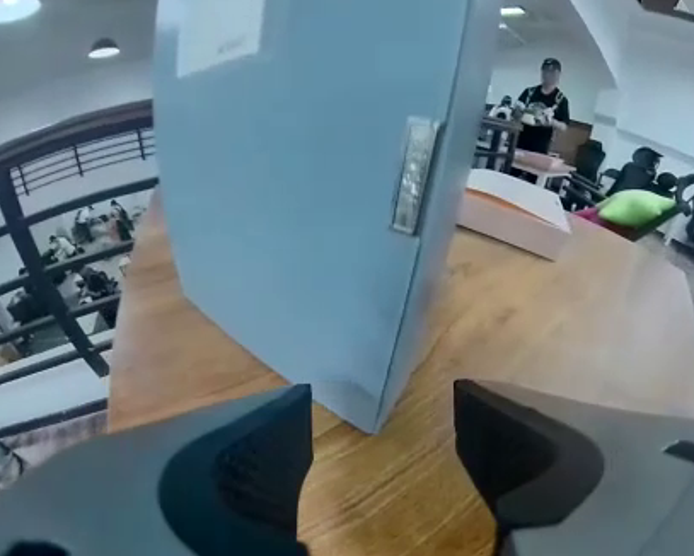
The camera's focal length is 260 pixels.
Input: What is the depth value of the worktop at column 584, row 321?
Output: 9.3 inches
